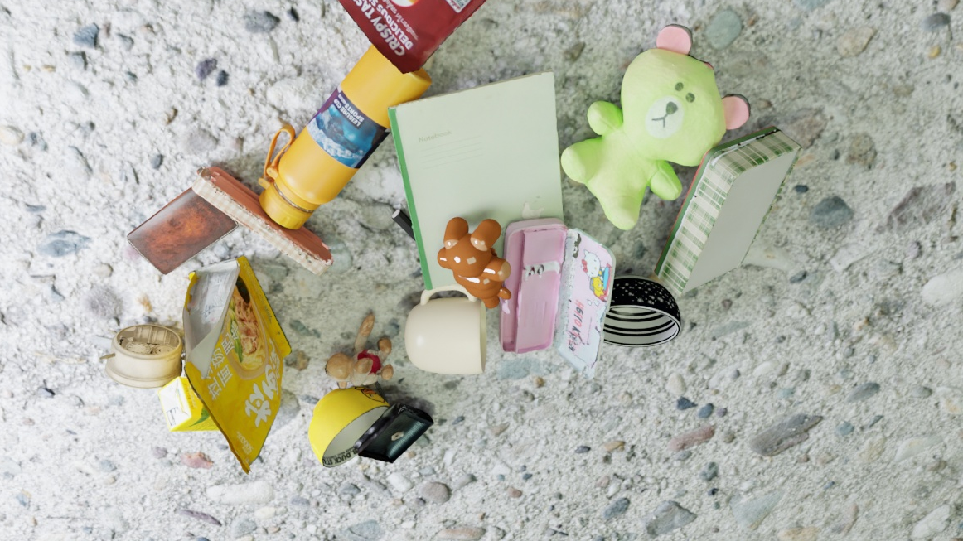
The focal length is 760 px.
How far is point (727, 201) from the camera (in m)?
0.86
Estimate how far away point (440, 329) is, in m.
0.92
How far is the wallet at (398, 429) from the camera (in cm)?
104.4
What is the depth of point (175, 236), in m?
0.91
